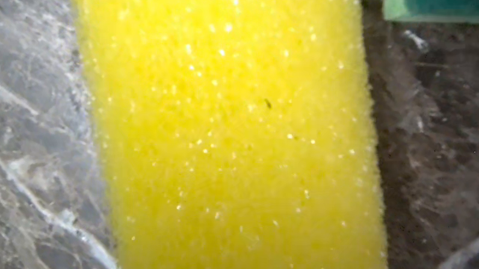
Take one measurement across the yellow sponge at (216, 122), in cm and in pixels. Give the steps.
True size ~ 6.8 cm
Edges: (94, 136), (370, 105)
Apparent size = sqrt((370 - 94)**2 + (136 - 105)**2) = 278 px
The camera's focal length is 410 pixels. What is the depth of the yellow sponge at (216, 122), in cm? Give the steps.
Distance = focal length * true size / apparent size = 410 * 6.8 / 278 = 10.0 cm
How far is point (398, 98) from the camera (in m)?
0.11
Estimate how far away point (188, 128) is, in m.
0.10
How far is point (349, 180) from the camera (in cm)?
9.6
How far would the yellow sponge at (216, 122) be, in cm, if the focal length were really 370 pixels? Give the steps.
Distance = focal length * true size / apparent size = 370 * 6.8 / 278 = 9.1 cm
